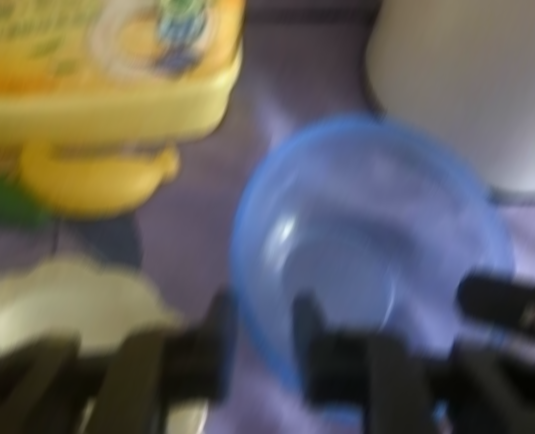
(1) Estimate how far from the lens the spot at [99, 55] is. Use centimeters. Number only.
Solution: 18.2
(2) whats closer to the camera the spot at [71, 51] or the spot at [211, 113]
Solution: spot at [71, 51]
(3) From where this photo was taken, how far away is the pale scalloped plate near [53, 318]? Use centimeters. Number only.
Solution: 18.9
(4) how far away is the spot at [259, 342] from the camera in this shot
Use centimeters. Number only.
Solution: 16.1
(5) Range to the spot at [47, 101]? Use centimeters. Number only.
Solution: 19.4
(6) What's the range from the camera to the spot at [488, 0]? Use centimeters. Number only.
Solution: 18.8
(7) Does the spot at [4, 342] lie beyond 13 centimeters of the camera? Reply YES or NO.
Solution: YES
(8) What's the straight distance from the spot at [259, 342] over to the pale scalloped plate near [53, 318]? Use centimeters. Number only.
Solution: 8.3
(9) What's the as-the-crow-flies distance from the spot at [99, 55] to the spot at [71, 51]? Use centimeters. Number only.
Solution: 1.1
